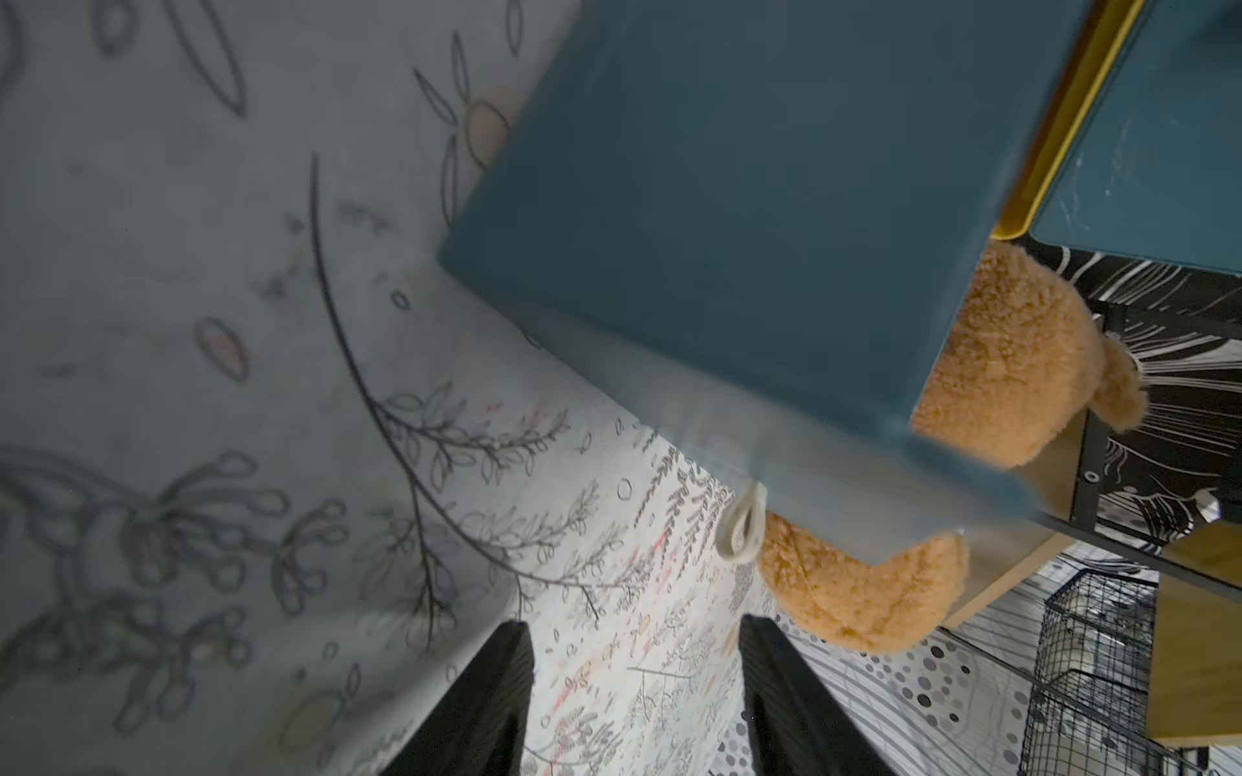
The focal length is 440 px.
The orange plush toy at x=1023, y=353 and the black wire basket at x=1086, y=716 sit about 23.1 in from each other.
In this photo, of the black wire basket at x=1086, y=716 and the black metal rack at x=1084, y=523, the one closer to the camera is the black metal rack.
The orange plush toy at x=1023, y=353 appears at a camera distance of 9.1 in.
